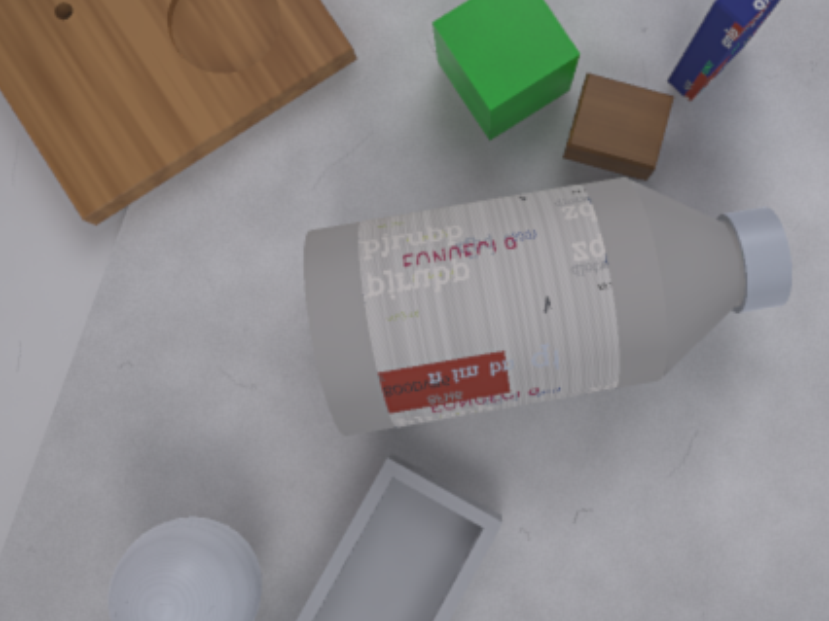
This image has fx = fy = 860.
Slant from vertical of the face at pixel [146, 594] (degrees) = 74°
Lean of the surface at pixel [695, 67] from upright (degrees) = 0°
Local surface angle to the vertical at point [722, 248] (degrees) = 54°
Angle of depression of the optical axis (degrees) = 83°
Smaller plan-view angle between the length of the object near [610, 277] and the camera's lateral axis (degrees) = 9°
